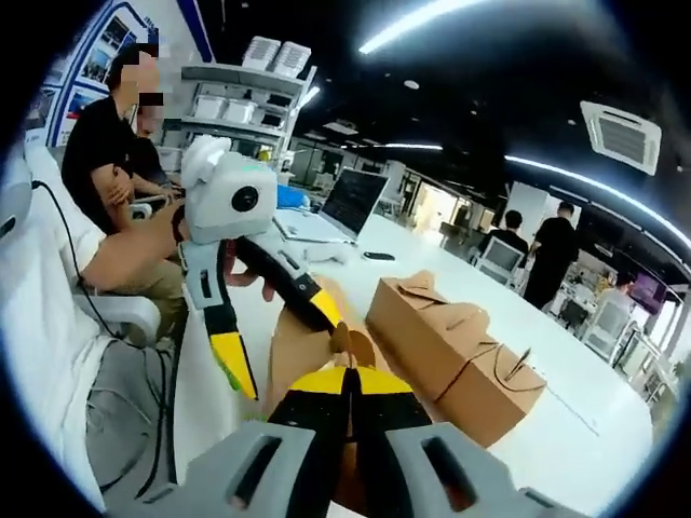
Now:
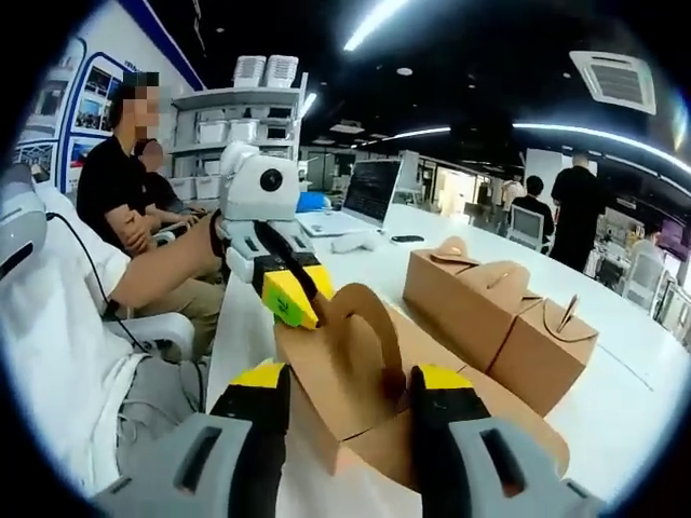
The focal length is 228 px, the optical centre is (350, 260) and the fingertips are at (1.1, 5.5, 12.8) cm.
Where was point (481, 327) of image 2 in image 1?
[435, 364]
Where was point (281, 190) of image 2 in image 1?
[256, 209]
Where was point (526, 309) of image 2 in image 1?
[480, 353]
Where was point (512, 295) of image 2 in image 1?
[469, 339]
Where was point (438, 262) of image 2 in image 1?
[405, 294]
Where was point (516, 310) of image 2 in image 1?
[470, 354]
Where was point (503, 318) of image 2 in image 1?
[457, 360]
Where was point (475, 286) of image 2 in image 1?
[435, 325]
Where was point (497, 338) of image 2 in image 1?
[448, 376]
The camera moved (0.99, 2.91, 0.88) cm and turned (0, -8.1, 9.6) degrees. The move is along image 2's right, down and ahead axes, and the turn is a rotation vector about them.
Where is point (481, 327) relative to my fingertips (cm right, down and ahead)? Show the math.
Same point in image 1: (435, 364)
Lens distortion: too large to triangulate
Estimated depth ≈ 21.4 cm
Right of the camera ≈ 14.4 cm
Down from the camera ≈ 7.4 cm
From the fingertips = (right, down, depth) - fingertips = (14.4, 7.4, 21.4) - (1.1, 5.5, 12.8) = (13.3, 1.9, 8.6) cm
Would closing now pinch that exact spot? no
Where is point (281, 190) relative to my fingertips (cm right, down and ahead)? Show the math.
Same point in image 1: (256, 209)
Lens distortion: small
Without the rotation = (256, 209) rotated by (0, 8.1, -9.6) degrees = (285, 224)
Parallax in y = 224 - 190 = 34 px
Pixels from centre = 224 - 260 = -36 px
Depth = (focal length · move down - pixels from centre · move ahead) / parallax = (228 · 2.91 - (-36) · 0.88) / 34 = (663.48 - (-31.68)) / 34 = 695.16 / 34 = 20.4 cm
Right of the camera ≈ -6.7 cm
Down from the camera ≈ -6.8 cm
From the fingertips = (right, down, depth) - fingertips = (-6.7, -6.8, 20.4) - (1.1, 5.5, 12.8) = (-7.8, -12.3, 7.6) cm
Would closing now pinch that exact spot? no
